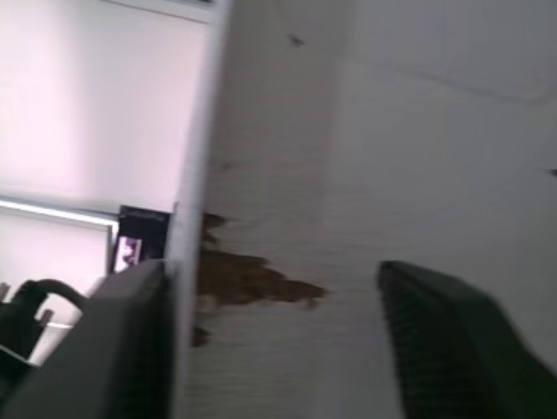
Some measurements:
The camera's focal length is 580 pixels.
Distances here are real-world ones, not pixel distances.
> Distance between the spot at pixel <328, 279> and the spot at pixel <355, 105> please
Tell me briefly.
That's roughly 1.4 inches.
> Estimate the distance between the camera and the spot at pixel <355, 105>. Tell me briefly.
4.7 inches, roughly.
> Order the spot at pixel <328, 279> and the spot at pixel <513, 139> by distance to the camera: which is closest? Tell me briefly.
the spot at pixel <328, 279>
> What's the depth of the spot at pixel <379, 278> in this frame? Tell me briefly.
I'd say 4.3 inches.
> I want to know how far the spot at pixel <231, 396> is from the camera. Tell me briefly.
Maybe 4.0 inches.
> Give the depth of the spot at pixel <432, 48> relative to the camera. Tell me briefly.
5.0 inches, roughly.
